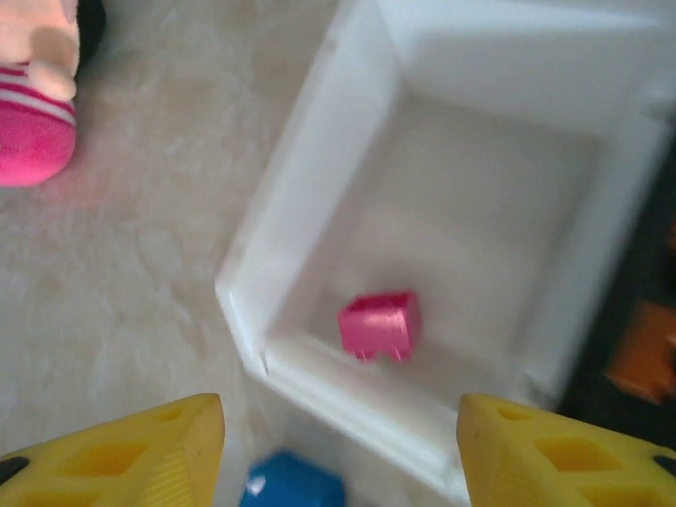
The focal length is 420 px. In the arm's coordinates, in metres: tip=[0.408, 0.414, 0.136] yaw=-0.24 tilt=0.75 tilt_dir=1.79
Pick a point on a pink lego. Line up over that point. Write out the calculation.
Pink lego: at (378, 322)
Going straight down, the gripper lands at: (432, 376)
Offset right in the picture ≈ -0.016 m
Offset up in the picture ≈ 0.025 m
Picture right, in the arm's axes = (cos(yaw), sin(yaw)) = (cos(-0.24), sin(-0.24)) = (0.971, -0.238)
Picture up, in the arm's axes = (-sin(yaw), cos(yaw)) = (0.238, 0.971)
Move = offset right · picture right + offset up · picture up = -0.016 · (0.971, -0.238) + 0.025 · (0.238, 0.971) = (-0.010, 0.028) m
New position = tip + move = (0.408, 0.414) + (-0.010, 0.028) = (0.398, 0.442) m
Length of the move = √((-0.010)² + 0.028²) = 0.030 m
Lined up before the move (within 0.02 m)? 0.030 ≥ 0.02, so no
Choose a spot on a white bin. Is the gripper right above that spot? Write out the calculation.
White bin: at (466, 157)
Going straight down, the gripper lands at: (432, 376)
Offset right in the picture ≈ 0.023 m
Offset up in the picture ≈ 0.109 m
Picture right, in the arm's axes = (cos(yaw), sin(yaw)) = (cos(-0.24), sin(-0.24)) = (0.971, -0.238)
Picture up, in the arm's axes = (-sin(yaw), cos(yaw)) = (0.238, 0.971)
Move = offset right · picture right + offset up · picture up = 0.023 · (0.971, -0.238) + 0.109 · (0.238, 0.971) = (0.048, 0.100) m
New position = tip + move = (0.408, 0.414) + (0.048, 0.100) = (0.456, 0.514) m
Length of the move = √(0.048² + 0.100²) = 0.111 m
Lined up (within 0.02 m)? 0.111 ≥ 0.02, so no
